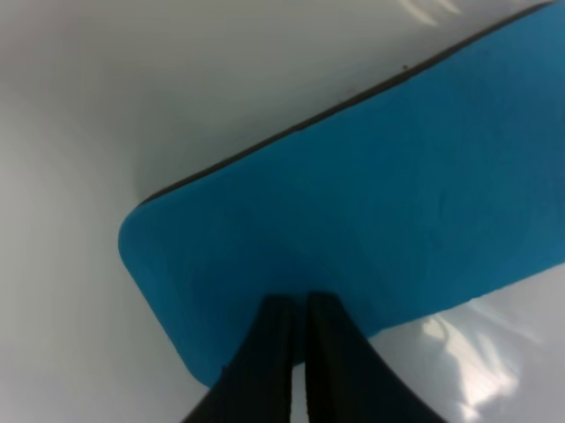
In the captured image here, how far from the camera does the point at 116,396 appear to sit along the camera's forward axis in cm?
14.8

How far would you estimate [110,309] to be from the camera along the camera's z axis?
0.143 m
